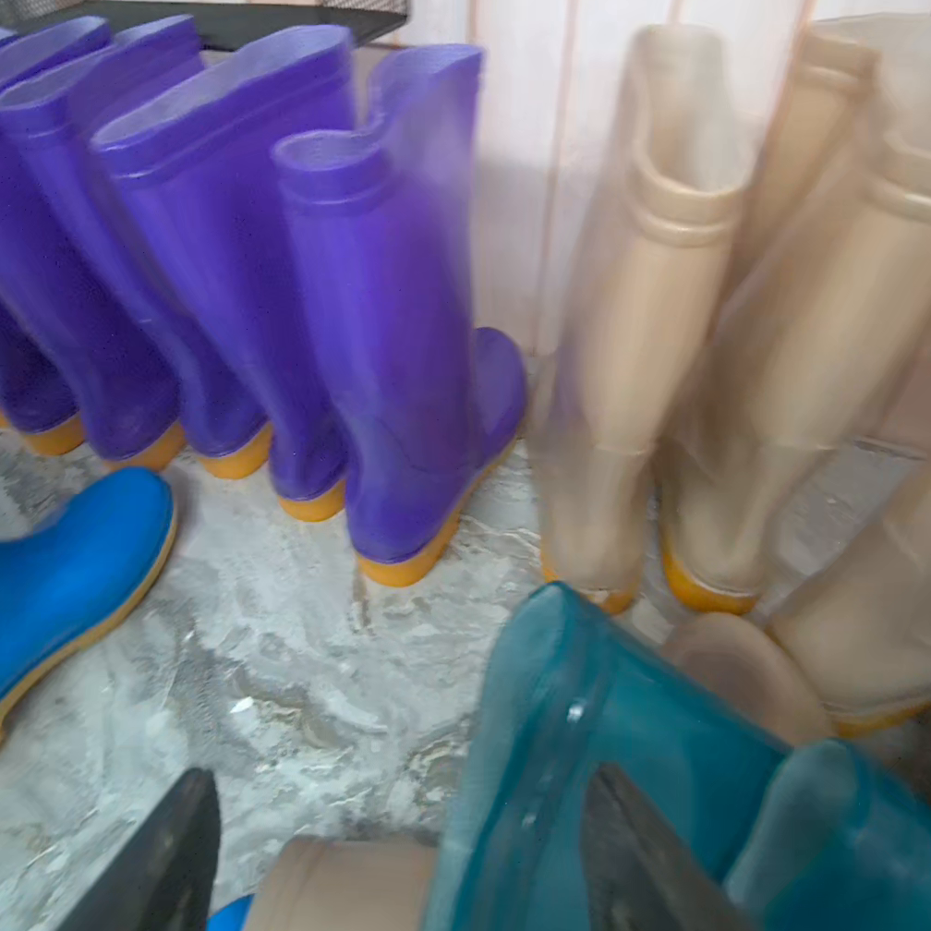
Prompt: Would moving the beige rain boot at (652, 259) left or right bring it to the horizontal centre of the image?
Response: left

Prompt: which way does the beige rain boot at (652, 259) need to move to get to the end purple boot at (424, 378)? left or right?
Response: left

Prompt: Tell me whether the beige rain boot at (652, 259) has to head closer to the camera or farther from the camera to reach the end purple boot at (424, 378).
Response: farther

